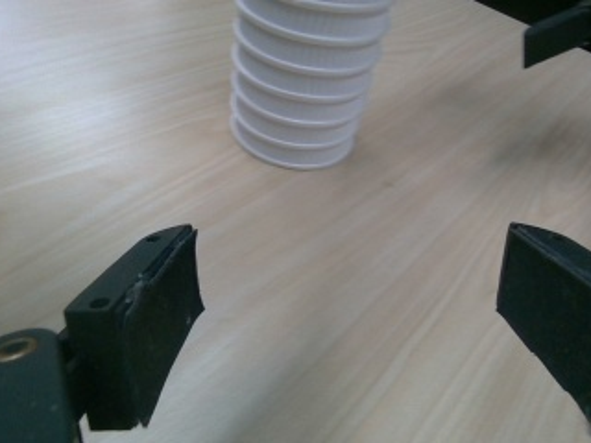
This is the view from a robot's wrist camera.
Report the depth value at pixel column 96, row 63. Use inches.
11.0 in
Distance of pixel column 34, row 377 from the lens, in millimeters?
58 mm
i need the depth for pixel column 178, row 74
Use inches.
11.2 in
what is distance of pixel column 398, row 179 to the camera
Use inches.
9.5 in
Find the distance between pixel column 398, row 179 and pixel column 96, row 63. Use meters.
0.218 m
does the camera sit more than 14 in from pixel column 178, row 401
Nope
